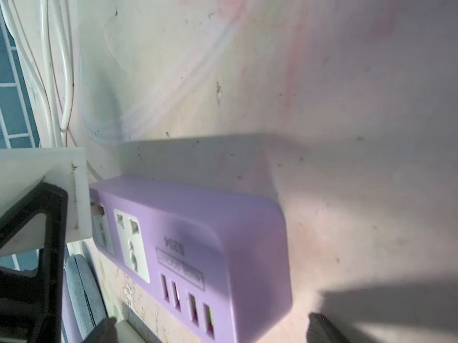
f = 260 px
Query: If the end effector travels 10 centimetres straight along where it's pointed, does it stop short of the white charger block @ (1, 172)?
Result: No.
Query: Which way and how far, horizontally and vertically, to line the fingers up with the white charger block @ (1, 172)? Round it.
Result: Left 10 centimetres, then up 4 centimetres.
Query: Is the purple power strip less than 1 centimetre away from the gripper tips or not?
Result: No.
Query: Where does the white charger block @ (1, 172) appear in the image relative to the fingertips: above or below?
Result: Above.
